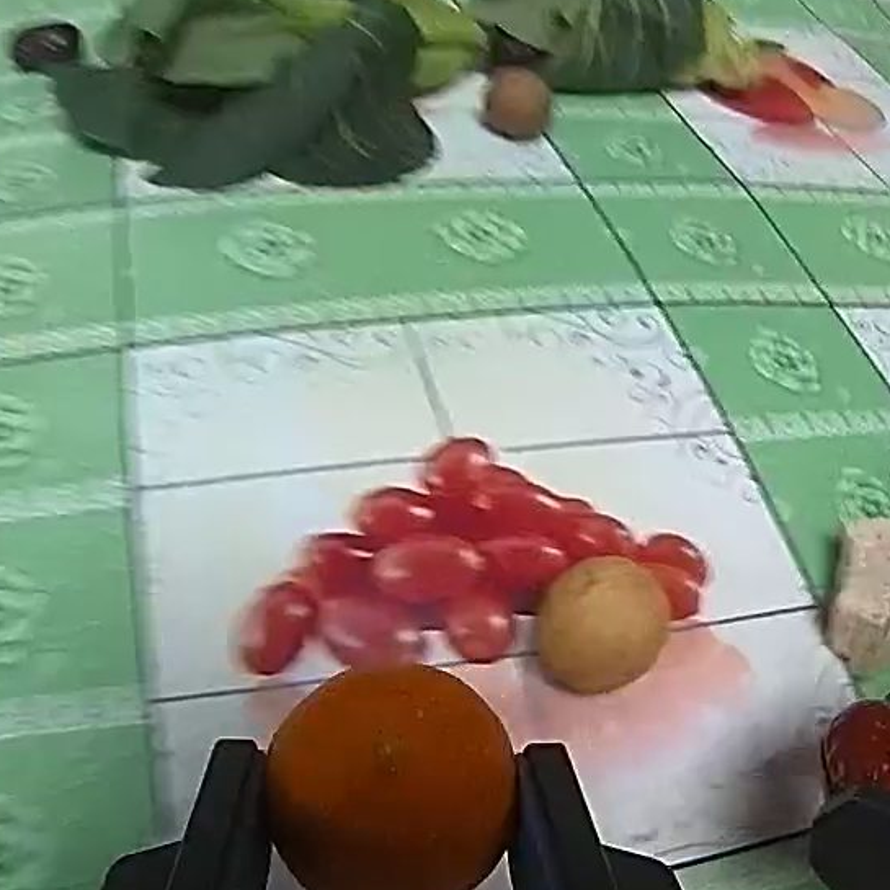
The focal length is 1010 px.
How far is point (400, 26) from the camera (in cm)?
28.2
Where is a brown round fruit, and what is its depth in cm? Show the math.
Location: (392, 769)
Edge pixels: (267, 792), (513, 792)
Size in the image = 513 - 267 = 246 px
Actual size ≈ 2.8 cm
Depth = focal length × actual size / size in the image = 1010 × 2.8 / 246 = 11.5 cm
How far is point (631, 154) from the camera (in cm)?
30.6
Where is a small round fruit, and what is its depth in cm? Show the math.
Location: (601, 629)
Edge pixels: (602, 556), (602, 691)
Size in the image = 691 - 556 = 135 px
Actual size ≈ 2.4 cm
Depth = focal length × actual size / size in the image = 1010 × 2.4 / 135 = 18.0 cm
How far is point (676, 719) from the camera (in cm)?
18.1
